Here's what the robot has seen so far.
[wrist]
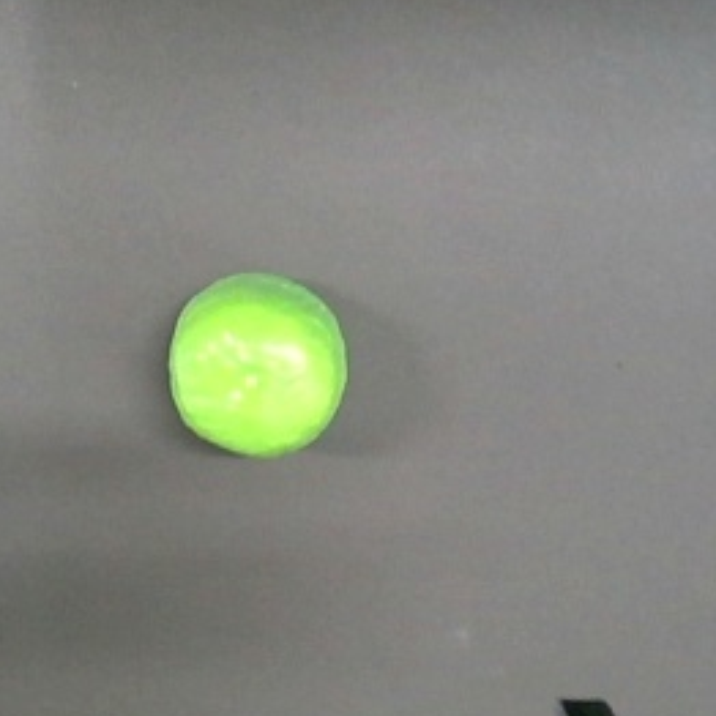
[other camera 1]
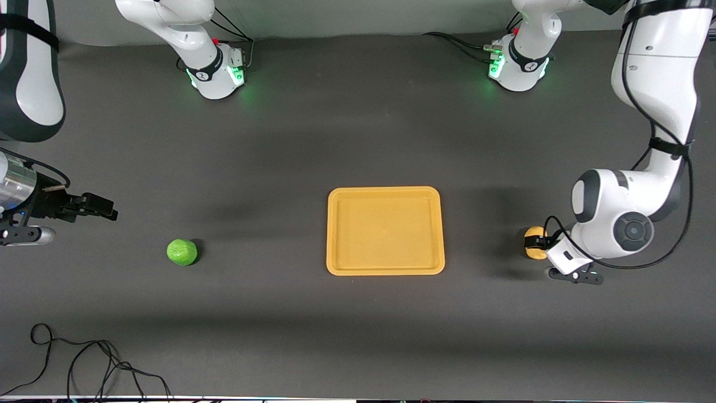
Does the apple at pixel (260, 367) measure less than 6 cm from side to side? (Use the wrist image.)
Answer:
No.
